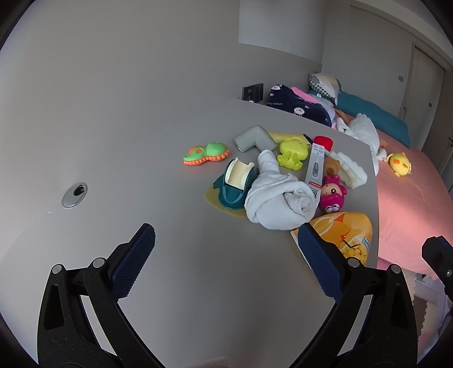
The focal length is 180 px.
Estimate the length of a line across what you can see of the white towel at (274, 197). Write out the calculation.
Physical span ≈ 7.3 cm
Edges: (252, 222), (294, 176)
Span in the image = √((294 − 252)² + (222 − 176)²) = 62 px
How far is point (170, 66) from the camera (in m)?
0.327
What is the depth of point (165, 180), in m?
0.265
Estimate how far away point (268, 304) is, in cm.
13.8
